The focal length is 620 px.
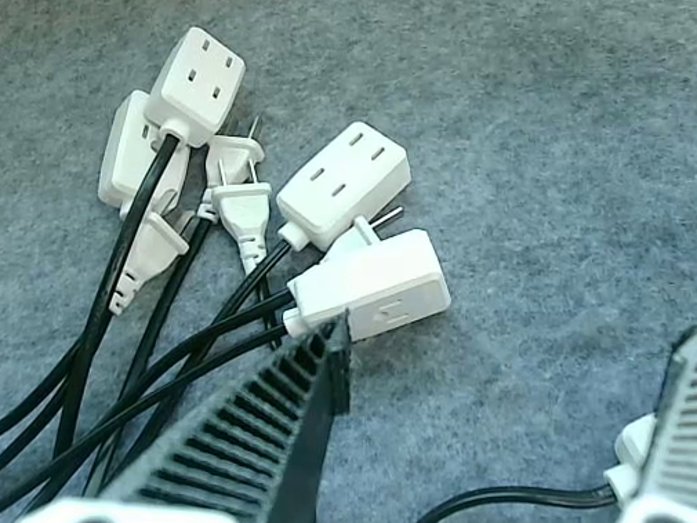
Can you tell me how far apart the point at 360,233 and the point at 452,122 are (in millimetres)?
90

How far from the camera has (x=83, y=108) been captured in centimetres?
35.5

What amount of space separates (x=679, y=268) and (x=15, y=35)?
41.6 centimetres

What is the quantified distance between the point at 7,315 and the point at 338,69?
0.639 feet

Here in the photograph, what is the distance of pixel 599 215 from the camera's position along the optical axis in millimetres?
256

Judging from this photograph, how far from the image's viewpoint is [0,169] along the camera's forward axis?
339 millimetres

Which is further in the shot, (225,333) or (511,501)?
(225,333)

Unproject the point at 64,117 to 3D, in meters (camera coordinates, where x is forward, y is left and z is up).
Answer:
(0.353, 0.157, 0.080)

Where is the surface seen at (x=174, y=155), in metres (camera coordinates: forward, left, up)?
(0.289, 0.079, 0.049)

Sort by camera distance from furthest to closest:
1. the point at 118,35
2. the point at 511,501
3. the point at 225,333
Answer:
the point at 118,35 → the point at 225,333 → the point at 511,501

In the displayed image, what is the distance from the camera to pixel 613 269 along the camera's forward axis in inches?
9.46

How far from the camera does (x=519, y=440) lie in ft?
0.70

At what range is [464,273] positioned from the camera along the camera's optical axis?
254mm

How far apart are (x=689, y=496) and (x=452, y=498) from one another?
124 millimetres

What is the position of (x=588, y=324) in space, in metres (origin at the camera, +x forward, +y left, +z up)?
(0.230, -0.090, -0.024)

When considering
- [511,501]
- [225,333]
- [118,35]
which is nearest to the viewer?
[511,501]

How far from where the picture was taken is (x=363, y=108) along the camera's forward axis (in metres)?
0.31

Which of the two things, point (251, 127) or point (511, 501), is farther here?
point (251, 127)

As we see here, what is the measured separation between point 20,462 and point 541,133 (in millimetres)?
259

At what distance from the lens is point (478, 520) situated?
0.20 m

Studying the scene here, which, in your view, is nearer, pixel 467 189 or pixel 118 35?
pixel 467 189

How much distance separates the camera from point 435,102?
1.006 feet

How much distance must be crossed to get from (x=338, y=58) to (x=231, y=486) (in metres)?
0.28
